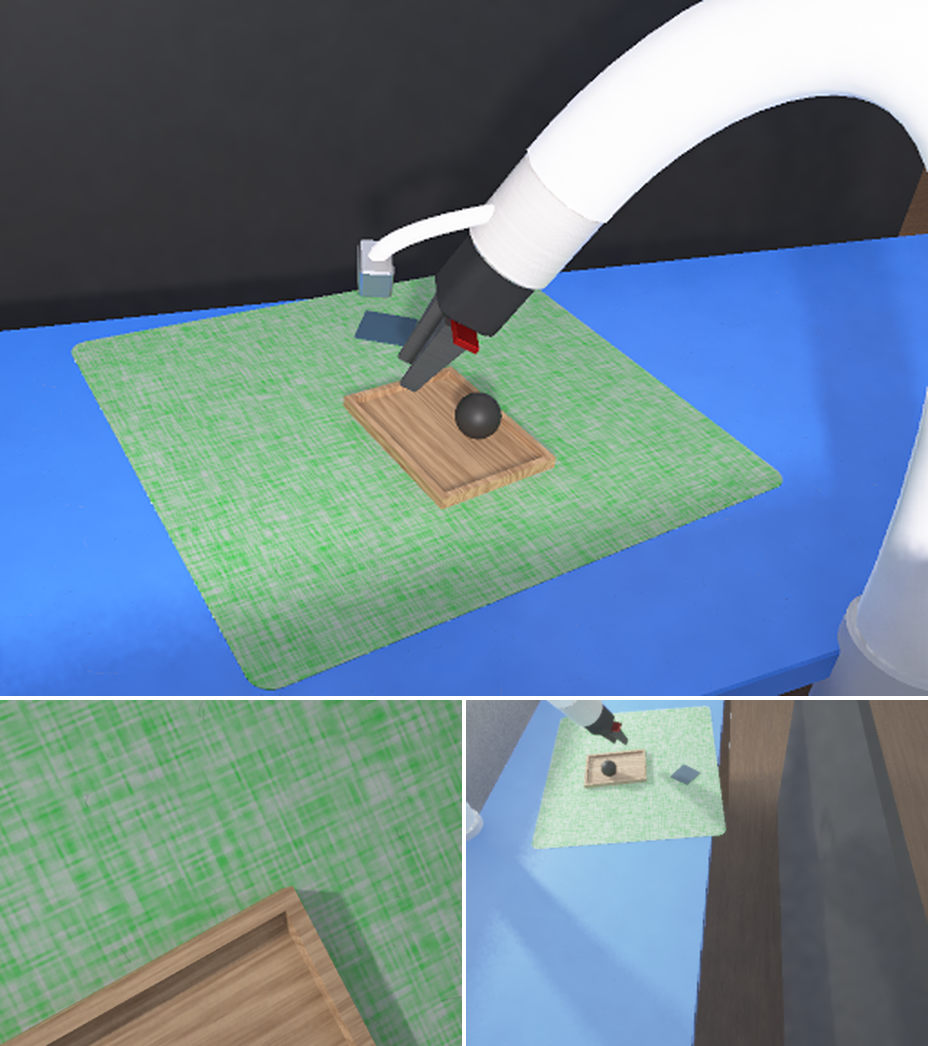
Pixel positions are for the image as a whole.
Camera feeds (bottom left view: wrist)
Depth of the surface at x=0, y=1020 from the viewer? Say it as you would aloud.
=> One hundred thirty-two millimetres.
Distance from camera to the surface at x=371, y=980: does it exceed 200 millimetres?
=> Nope.
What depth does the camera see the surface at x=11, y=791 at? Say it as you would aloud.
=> One hundred forty-two millimetres.
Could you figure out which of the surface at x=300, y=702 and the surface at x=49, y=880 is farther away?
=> The surface at x=300, y=702.
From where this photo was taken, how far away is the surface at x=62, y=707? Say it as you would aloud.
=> One hundred forty-nine millimetres.
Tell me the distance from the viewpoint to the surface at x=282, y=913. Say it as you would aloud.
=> One hundred fifty-two millimetres.
